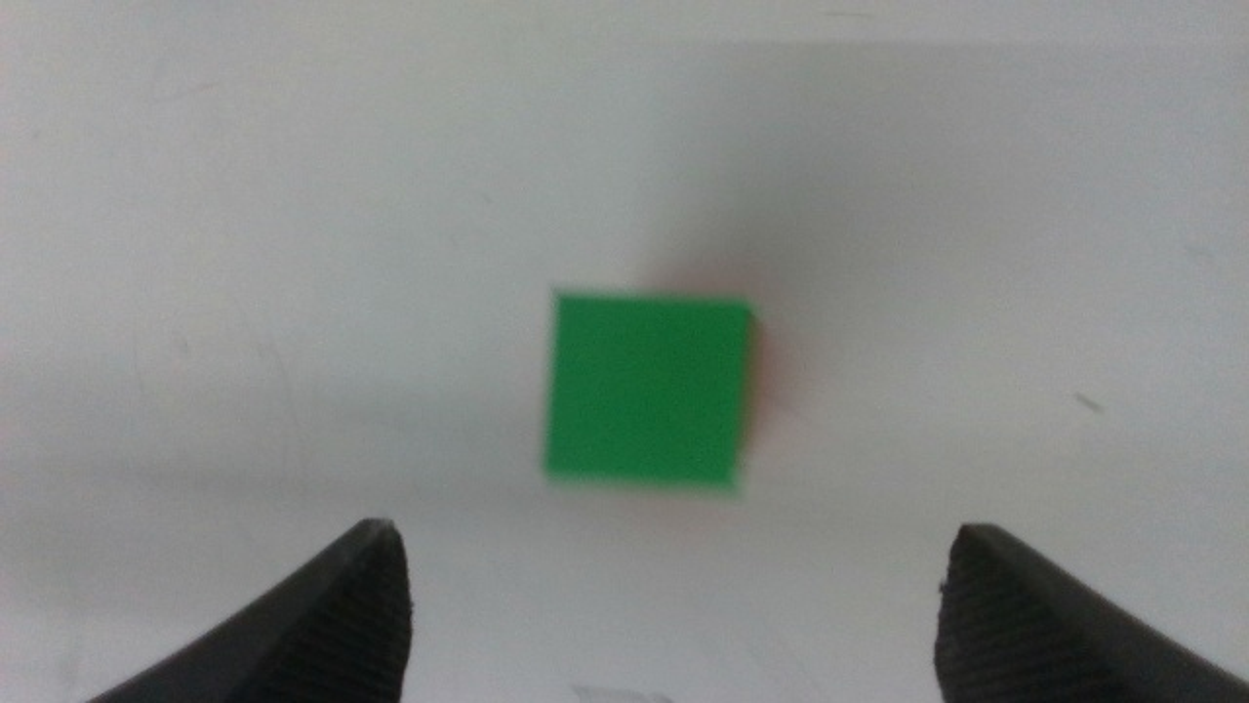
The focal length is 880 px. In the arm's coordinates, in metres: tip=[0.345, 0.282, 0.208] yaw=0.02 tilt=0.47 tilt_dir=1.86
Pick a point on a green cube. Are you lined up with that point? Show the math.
Green cube: at (648, 368)
Spot straight below the gripper: (716, 503)
Offset right in the image: about -0.012 m
Offset up in the image: about 0.038 m
Image right, in the arm's axes = (cos(yaw), sin(yaw)) = (cos(0.02), sin(0.02)) = (1.000, 0.020)
Image up, in the arm's axes = (-sin(yaw), cos(yaw)) = (-0.020, 1.000)
Move = offset right * image right + offset up * image up = -0.012 * (1.000, 0.020) + 0.038 * (-0.020, 1.000) = (-0.013, 0.038) m
Target = tip + move = (0.345, 0.282) + (-0.013, 0.038) = (0.332, 0.320) m
Length of the move = sqrt((-0.013)^2 + 0.038^2) = 0.040 m
Lined up (within 0.02 m)? 0.040 >= 0.02, so no
